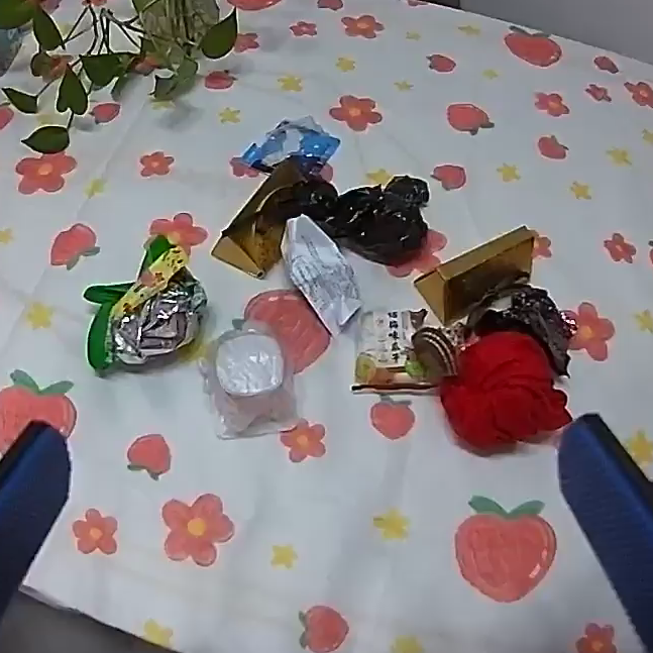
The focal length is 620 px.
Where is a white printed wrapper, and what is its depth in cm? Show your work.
Location: (321, 274)
Edge pixels: (285, 226), (354, 316)
Size in the image = sqrt((354 - 285)^2 + (316 - 226)^2) = 113 px
Real size ≈ 9.3 cm
Depth = focal length * real size / size in the image = 620 * 9.3 / 113 = 51.0 cm
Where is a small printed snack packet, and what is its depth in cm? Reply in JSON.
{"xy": [389, 359], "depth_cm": 46.6}
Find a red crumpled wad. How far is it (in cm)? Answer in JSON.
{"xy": [503, 392], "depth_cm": 40.1}
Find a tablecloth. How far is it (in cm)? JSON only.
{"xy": [510, 168], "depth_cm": 61.7}
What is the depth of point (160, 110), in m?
0.65
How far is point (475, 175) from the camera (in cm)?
60.9
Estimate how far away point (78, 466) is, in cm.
42.7
